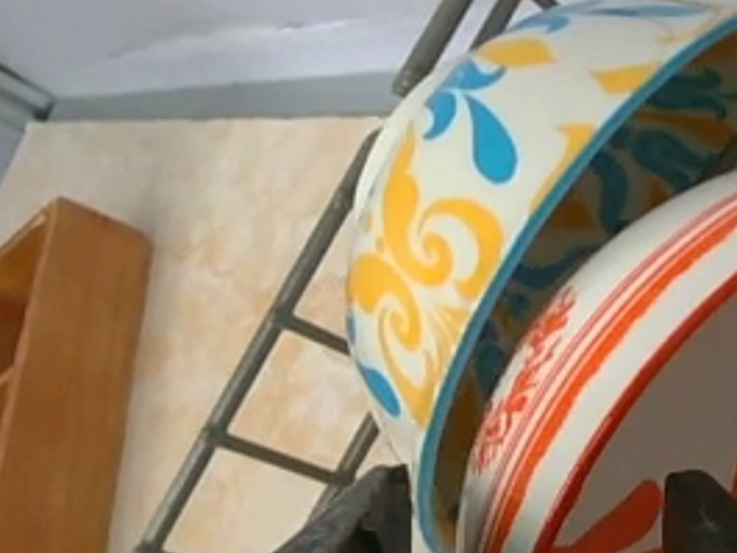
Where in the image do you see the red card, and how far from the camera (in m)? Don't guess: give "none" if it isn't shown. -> none
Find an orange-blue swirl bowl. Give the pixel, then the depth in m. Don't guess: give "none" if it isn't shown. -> [513, 193], 0.153 m
